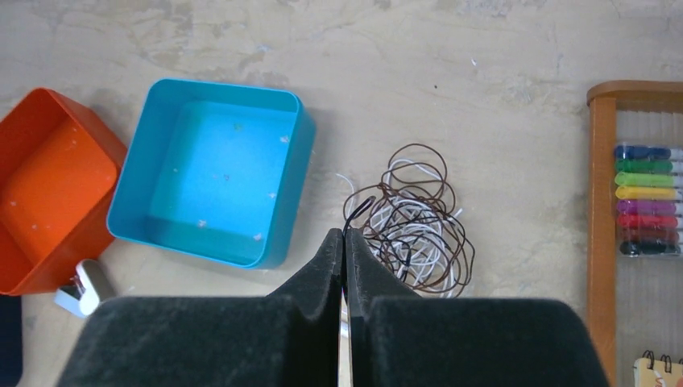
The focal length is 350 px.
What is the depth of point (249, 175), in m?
0.410
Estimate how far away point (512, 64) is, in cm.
38.5
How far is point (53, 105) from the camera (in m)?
0.445
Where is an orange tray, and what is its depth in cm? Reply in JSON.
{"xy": [63, 152], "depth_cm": 46.1}
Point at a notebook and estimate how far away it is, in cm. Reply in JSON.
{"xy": [664, 371], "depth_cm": 28.2}
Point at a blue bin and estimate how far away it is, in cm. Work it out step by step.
Position in the image: (204, 203)
Edge pixels: (130, 147), (301, 188)
Size in the image = sqrt((301 - 130)^2 + (188 - 147)^2) = 176 px
True size ≈ 19.5 cm
Depth = focal length * true size / size in the image = 350 * 19.5 / 176 = 38.8 cm
